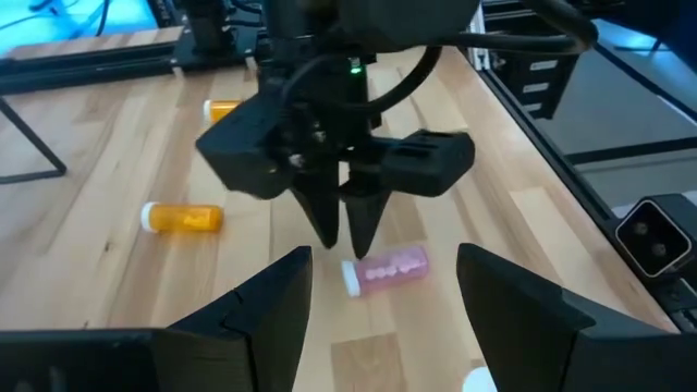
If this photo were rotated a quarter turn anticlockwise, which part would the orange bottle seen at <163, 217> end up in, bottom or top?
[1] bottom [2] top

[1] bottom

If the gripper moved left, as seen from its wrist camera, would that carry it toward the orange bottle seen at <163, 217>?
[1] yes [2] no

[1] yes

